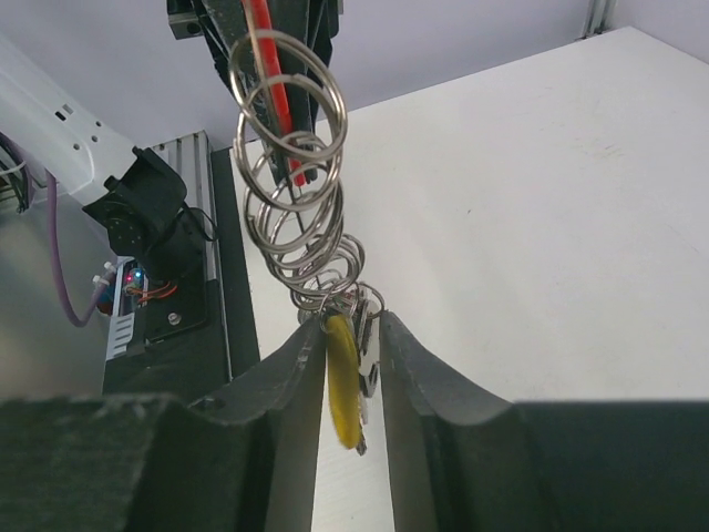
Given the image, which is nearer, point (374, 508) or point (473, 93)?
point (374, 508)

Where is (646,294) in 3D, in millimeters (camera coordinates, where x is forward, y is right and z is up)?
(402, 273, -21)

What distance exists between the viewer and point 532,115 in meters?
0.608

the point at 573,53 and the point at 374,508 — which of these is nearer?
the point at 374,508

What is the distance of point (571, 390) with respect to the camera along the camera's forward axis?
357mm

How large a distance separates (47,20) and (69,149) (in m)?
0.333

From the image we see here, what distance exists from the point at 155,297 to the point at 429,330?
0.308 metres

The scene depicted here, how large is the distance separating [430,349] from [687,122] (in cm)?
45.9

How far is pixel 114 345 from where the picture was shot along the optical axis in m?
0.467

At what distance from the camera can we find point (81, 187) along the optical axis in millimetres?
388

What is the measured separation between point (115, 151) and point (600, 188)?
1.695 ft

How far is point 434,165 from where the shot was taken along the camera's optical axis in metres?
0.573

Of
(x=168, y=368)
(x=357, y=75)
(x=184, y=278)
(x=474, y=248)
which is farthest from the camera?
(x=357, y=75)

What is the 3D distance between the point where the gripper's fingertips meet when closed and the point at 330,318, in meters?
0.010

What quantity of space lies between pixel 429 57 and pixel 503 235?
1.387ft

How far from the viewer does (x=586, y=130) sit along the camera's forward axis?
1.863 ft

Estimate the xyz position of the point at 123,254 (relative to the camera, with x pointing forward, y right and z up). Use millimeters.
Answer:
(446, -241, 18)

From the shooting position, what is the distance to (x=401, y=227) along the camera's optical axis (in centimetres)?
51.2

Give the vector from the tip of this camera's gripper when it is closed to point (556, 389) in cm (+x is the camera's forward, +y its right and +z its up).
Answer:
(21.1, 17.0, -8.1)

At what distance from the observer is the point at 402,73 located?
29.46 inches

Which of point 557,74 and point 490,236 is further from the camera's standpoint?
point 557,74

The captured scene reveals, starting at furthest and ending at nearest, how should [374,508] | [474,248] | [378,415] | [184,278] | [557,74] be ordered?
[557,74]
[184,278]
[474,248]
[378,415]
[374,508]

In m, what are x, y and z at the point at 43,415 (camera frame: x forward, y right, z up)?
(0.033, -0.024, -0.011)

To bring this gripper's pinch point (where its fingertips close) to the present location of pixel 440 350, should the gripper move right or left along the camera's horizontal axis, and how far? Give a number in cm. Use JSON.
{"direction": "right", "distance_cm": 8.0}

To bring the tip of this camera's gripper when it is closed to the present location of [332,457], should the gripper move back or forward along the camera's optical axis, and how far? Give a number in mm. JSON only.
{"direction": "forward", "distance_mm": 208}

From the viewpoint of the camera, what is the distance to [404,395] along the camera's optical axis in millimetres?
81

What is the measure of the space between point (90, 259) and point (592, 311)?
0.602 meters
